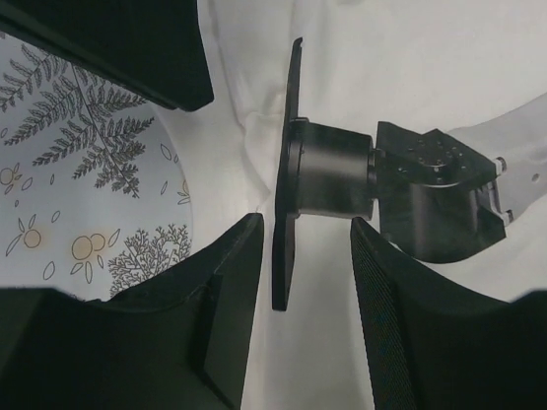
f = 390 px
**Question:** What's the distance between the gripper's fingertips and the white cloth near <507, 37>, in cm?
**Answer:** ~12.7 cm

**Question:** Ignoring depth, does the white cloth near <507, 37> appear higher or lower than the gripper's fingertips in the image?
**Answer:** higher

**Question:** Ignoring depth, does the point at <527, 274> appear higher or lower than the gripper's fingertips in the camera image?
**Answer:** lower

